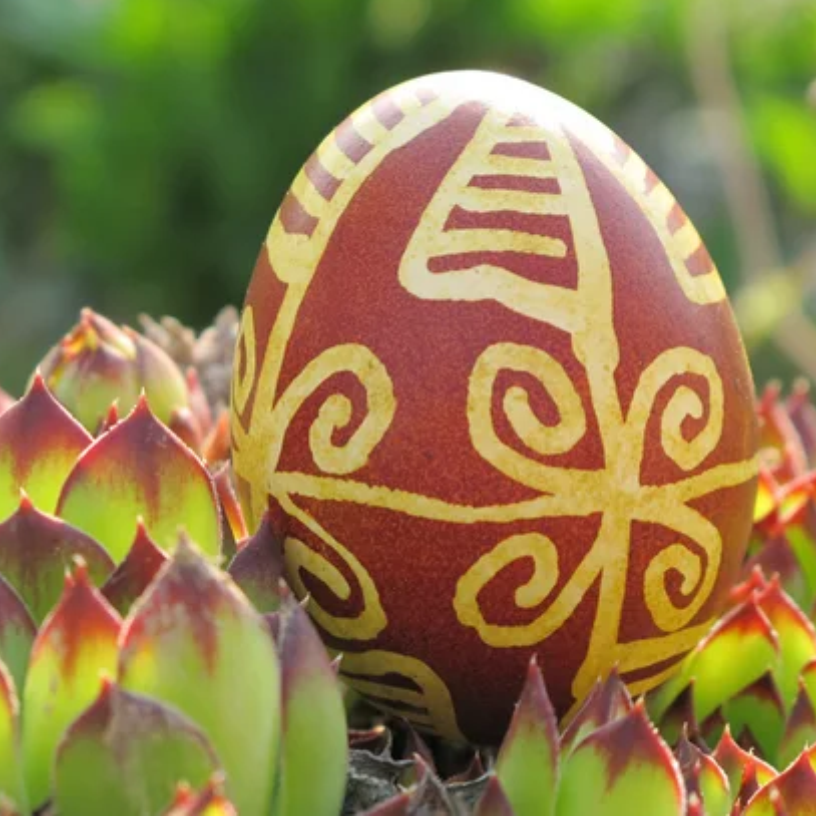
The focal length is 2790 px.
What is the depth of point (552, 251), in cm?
23.1
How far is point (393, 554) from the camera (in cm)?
23.4
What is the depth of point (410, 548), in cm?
23.3
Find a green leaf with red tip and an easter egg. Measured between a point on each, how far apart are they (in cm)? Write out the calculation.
Green leaf with red tip: pixel (65, 674), depth ≈ 20.9 cm
Easter egg: pixel (496, 403), depth ≈ 23.0 cm
Gap across the image ≈ 4.0 cm
Depth gap = 23.0 - 20.9 = 2.1 cm
Total distance = sqrt(gap across the image^2 + depth gap^2) = sqrt(4.0^2 + 2.1^2) = 4.5 cm
